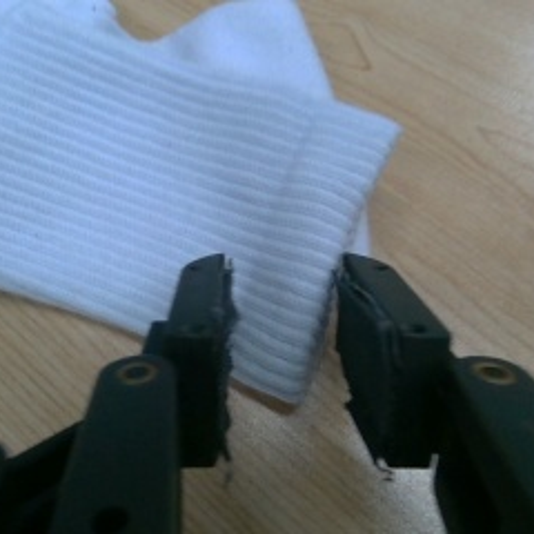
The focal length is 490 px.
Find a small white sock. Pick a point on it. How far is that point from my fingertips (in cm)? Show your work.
Where the fingertips would meet: at (280, 294), depth ≈ 11.2 cm
Small white sock: at (87, 161), depth ≈ 12.6 cm
Ahead = object depth - fingertip depth = 12.6 - 11.2 = 1.4 cm
Right of the fingertips ≈ -4.9 cm
Down from the fingertips ≈ -3.4 cm
Straight-line distance = √(ahead² + right² + down²) = √(1.4² + (-4.9)² + (-3.4)²) = 6.1 cm
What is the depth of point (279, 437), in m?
0.111
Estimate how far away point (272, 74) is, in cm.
13.6
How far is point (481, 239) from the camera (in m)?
0.128
